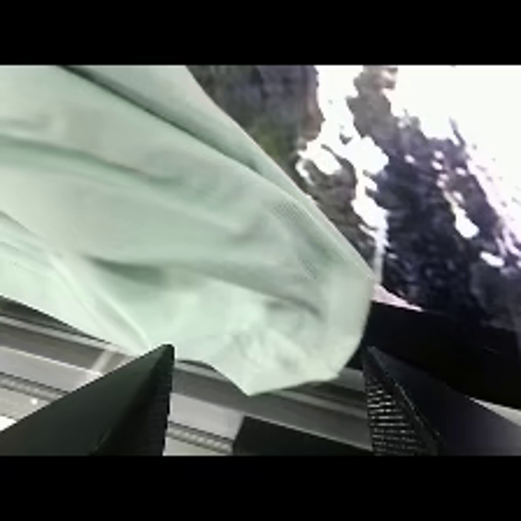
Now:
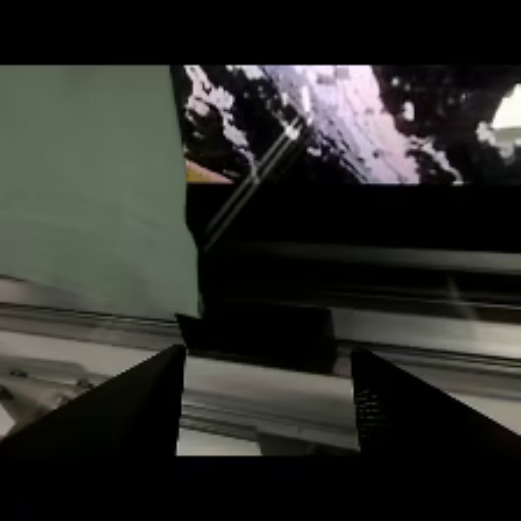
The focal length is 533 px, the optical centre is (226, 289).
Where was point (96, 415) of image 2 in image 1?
on the gripper
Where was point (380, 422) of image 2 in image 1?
on the gripper
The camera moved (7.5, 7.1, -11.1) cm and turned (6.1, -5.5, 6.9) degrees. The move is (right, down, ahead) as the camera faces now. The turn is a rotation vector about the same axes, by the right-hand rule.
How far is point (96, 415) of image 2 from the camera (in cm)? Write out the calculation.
In image 1: it moves with the camera, so can't triangulate
Depth ~ 12.0 cm
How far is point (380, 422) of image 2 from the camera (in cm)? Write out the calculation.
In image 1: it moves with the camera, so can't triangulate
Depth ~ 15.1 cm
